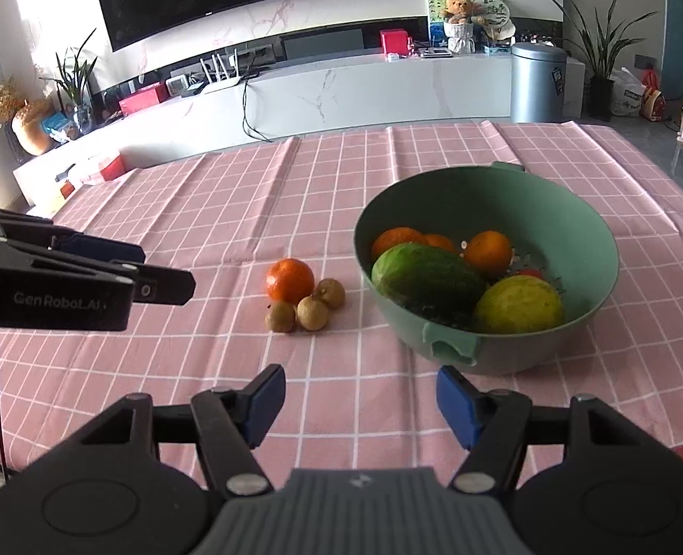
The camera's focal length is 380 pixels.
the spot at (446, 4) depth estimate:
57.2 in
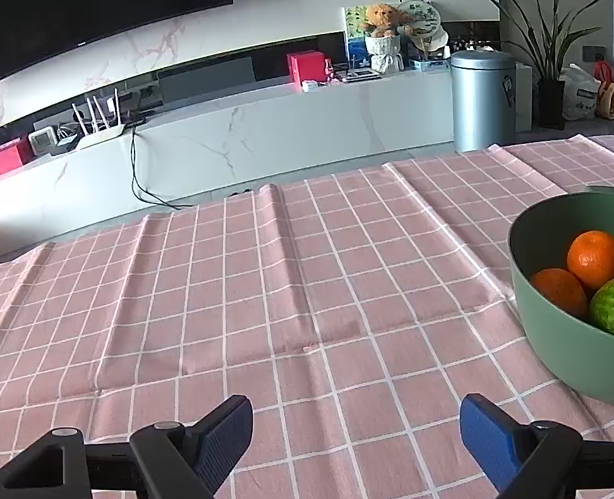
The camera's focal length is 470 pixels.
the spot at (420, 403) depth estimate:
11.3 in
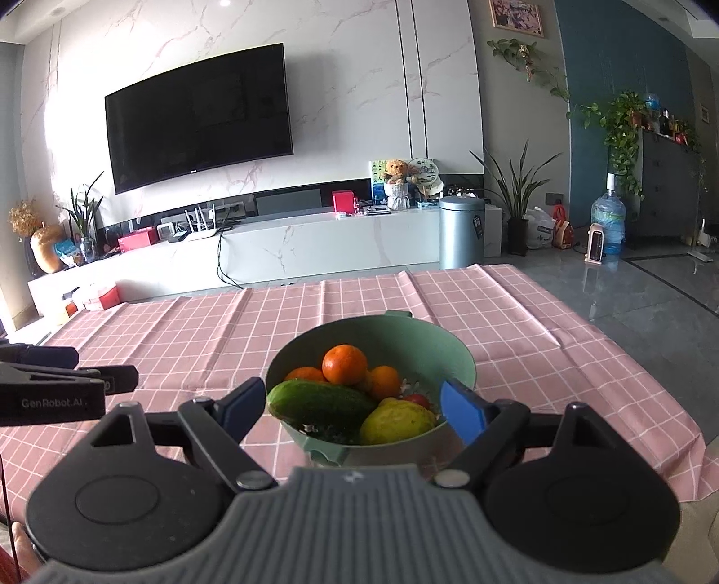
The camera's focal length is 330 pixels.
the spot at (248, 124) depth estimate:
63.3 in
